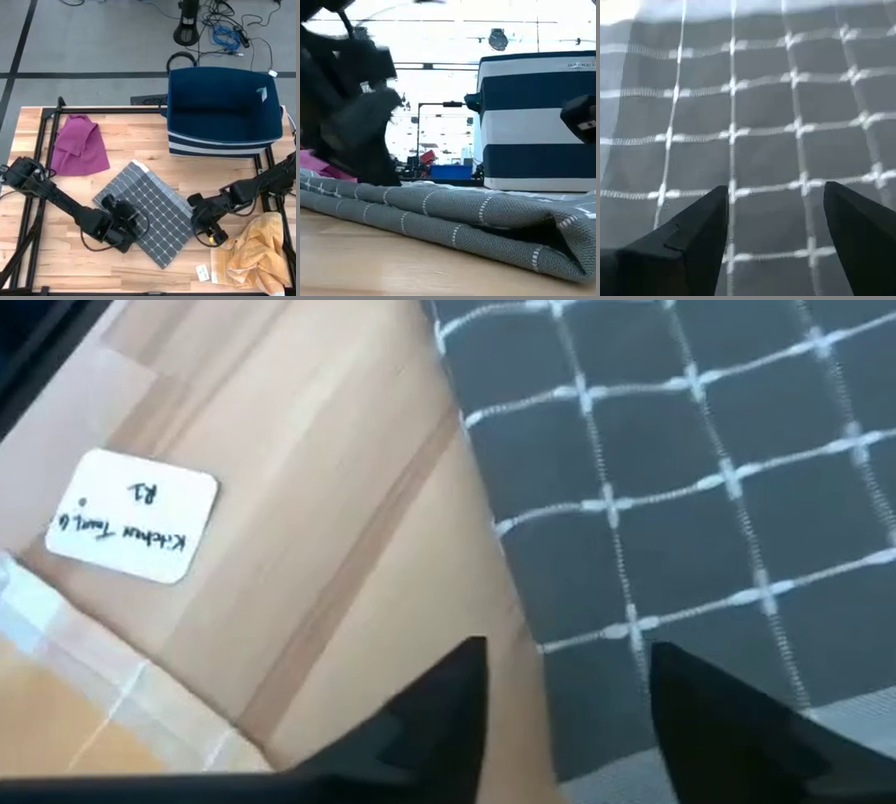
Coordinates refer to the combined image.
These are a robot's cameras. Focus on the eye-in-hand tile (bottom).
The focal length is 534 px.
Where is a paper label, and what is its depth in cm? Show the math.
Pixel: (133, 518)
Edges: (114, 570), (146, 459)
Span in the image = sqrt((146 - 114)^2 + (570 - 459)^2) = 116 px
Physical span ≈ 3.6 cm
Depth = focal length * physical span / span in the image = 534 * 3.6 / 116 = 16.6 cm
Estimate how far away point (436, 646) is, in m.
0.14
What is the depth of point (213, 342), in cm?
17.4
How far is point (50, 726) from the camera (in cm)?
14.5
